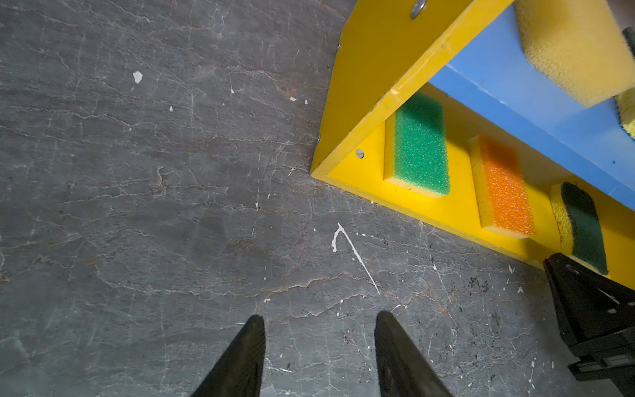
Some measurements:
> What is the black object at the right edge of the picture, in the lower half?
Part of a robot gripper
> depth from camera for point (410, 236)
26.1 centimetres or so.
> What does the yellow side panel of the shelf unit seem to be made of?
Painted wood
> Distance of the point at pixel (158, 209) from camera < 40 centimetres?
yes
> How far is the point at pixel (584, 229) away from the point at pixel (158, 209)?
51.0 centimetres or so.
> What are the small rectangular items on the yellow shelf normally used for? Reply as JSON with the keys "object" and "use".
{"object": "sponge", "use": "scrubbing and cleaning dishes or surfaces"}
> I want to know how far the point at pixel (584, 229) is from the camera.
About 34.1 centimetres.
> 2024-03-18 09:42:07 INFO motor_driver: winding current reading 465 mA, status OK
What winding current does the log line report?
465 mA
